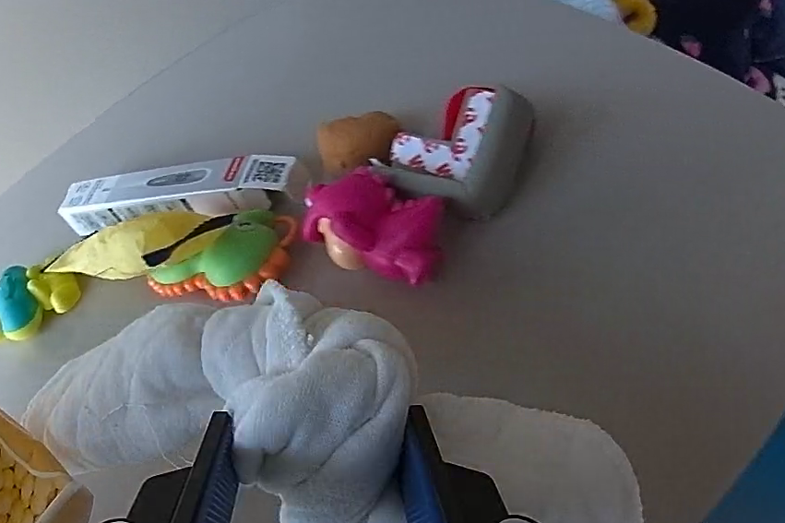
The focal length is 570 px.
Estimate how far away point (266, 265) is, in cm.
25.8
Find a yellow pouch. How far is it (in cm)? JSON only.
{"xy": [13, 488], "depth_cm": 14.5}
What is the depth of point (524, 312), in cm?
22.1
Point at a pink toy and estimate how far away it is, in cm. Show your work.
Pixel: (366, 230)
Edges: (363, 268), (383, 183)
Size in pixels = √((383 - 363)² + (268 - 183)²) = 87 px
Physical size ≈ 3.8 cm
Depth = focal length · physical size / size in pixels = 570 · 3.8 / 87 = 24.9 cm
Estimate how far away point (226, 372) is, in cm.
12.2
